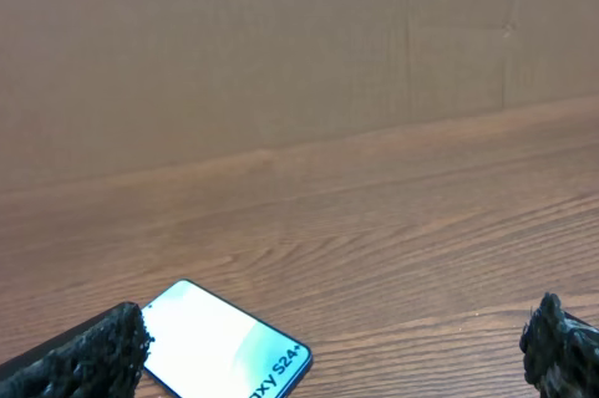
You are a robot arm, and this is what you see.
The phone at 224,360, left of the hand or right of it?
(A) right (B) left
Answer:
B
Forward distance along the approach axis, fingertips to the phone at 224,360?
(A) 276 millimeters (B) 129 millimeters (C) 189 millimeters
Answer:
B
